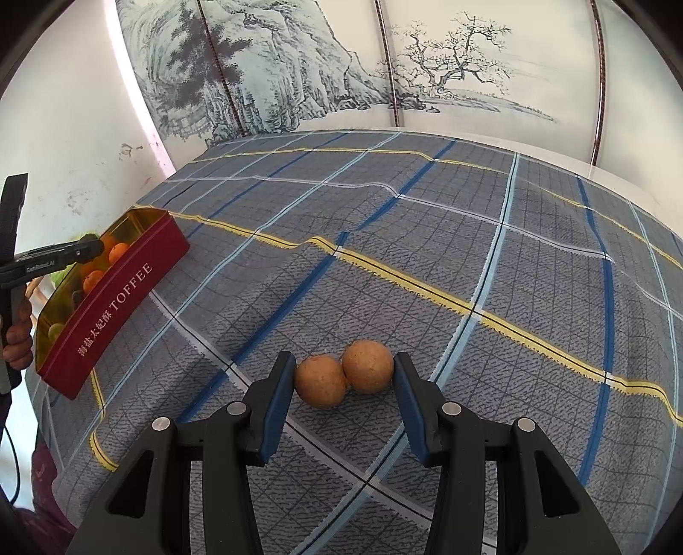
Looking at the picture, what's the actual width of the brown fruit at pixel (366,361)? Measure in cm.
2.3 cm
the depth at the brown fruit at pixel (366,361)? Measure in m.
0.110 m
